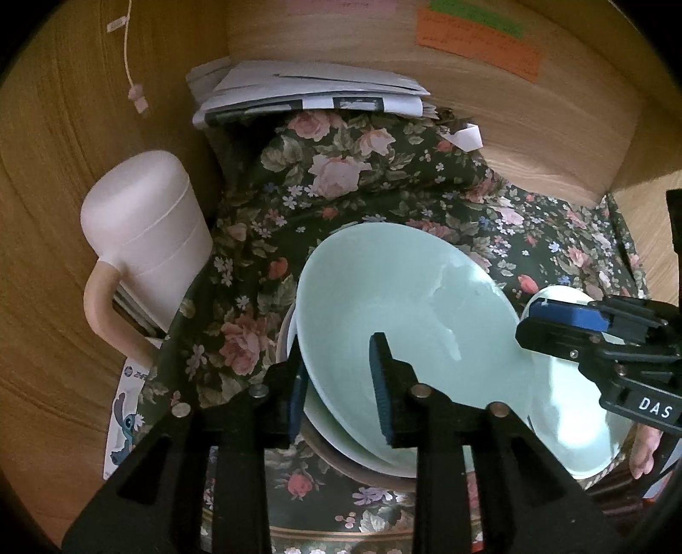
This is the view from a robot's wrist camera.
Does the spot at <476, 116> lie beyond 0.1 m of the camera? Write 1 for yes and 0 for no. 1
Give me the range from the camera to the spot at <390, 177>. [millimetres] 265 mm
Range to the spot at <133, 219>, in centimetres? 10.4 cm
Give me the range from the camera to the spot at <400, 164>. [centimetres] 25.5 cm
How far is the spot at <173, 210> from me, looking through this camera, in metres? 0.124 m
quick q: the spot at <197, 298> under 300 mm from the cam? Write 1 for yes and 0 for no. 1
